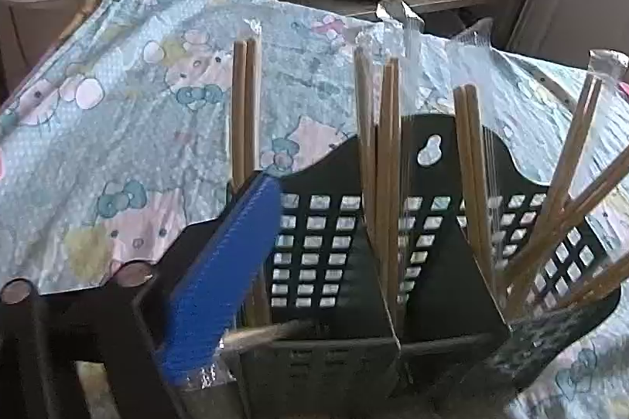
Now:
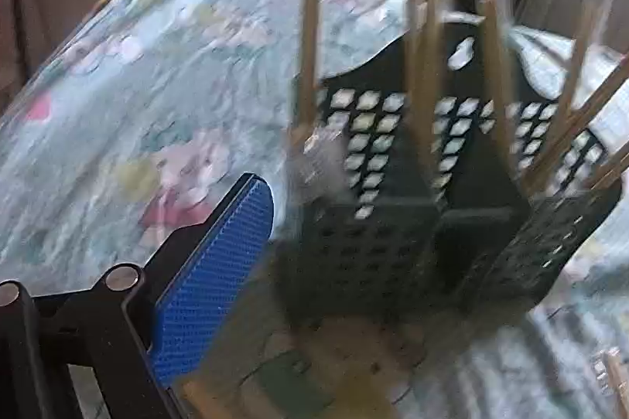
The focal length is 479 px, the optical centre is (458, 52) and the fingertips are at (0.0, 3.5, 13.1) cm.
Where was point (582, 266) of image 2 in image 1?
[571, 351]
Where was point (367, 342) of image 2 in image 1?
out of view
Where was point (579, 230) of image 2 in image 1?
[566, 333]
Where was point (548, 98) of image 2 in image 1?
[537, 185]
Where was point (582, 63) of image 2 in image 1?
[585, 138]
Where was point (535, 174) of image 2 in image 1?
[520, 266]
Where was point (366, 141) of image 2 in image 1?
[320, 242]
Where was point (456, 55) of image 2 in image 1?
[425, 150]
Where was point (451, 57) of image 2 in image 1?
[418, 153]
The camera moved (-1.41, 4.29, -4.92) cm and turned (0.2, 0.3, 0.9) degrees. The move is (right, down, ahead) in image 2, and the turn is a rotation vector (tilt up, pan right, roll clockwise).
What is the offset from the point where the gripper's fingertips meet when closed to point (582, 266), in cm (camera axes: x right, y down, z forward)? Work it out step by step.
Same point in image 1: (571, 351)
Lens distortion: too large to triangulate
Depth by eye ≈ 32.2 cm
Right of the camera ≈ 9.3 cm
Down from the camera ≈ 16.0 cm
Offset = (right, down, depth) - fingertips = (9.3, 16.0, 32.2) - (0.0, 3.5, 13.1) = (9.3, 12.5, 19.1) cm
Would closing now pinch that exact spot? no
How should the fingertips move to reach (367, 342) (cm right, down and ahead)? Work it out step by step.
Same point in image 1: out of view, so can't triangulate
Depth by eye ≈ 22.8 cm
Right of the camera ≈ -5.1 cm
Down from the camera ≈ 16.2 cm
Offset = (right, down, depth) - fingertips = (-5.1, 16.2, 22.8) - (0.0, 3.5, 13.1) = (-5.1, 12.7, 9.7) cm
Would closing now pinch that exact spot? no
